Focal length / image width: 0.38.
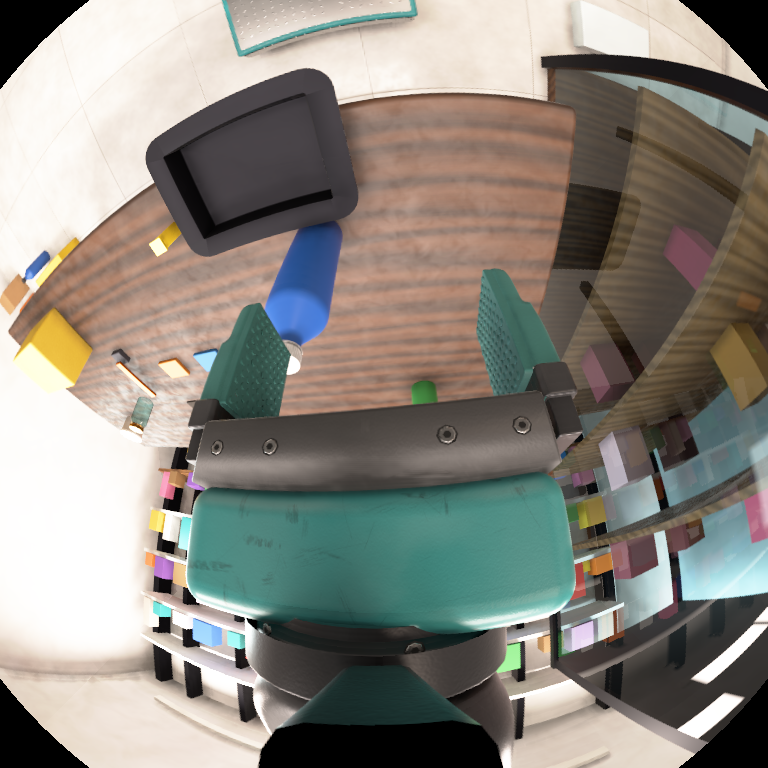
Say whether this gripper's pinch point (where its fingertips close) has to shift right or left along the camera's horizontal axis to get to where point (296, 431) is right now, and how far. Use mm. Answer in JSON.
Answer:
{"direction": "left", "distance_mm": 17}

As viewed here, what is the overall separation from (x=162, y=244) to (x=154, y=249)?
22 millimetres

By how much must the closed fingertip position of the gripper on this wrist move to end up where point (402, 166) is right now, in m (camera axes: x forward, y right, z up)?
(0.204, 0.031, 0.276)

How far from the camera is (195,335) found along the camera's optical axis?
0.587m

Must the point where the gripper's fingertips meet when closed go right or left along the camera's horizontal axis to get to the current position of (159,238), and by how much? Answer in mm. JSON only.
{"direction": "left", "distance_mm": 344}

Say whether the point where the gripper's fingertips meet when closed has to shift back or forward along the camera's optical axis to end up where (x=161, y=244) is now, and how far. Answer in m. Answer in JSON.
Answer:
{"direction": "forward", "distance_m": 0.199}

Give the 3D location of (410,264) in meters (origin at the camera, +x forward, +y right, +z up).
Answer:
(0.476, 0.046, 0.207)

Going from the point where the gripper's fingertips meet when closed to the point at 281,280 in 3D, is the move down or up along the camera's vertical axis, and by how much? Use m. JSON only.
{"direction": "up", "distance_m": 0.082}

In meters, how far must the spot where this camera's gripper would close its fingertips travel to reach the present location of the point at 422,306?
0.453

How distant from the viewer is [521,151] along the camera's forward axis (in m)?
0.295

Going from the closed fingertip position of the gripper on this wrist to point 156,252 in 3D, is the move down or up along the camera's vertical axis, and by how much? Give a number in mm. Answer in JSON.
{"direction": "up", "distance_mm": 181}

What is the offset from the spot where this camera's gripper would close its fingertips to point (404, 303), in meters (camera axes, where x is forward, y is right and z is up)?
(0.422, 0.044, 0.125)

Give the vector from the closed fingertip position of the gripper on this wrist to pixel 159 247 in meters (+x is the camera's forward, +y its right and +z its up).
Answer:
(0.203, -0.351, 0.186)

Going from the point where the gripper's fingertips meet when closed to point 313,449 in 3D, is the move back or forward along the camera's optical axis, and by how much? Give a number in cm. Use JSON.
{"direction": "back", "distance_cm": 6.1}

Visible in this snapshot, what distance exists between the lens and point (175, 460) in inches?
102.84

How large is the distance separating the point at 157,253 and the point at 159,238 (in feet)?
0.100

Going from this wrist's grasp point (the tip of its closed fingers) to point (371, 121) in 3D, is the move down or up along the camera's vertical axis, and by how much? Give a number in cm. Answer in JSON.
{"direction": "up", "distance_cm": 31.4}

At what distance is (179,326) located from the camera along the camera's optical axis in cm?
55.7

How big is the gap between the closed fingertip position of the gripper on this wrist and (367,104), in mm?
353

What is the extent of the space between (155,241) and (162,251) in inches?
0.86
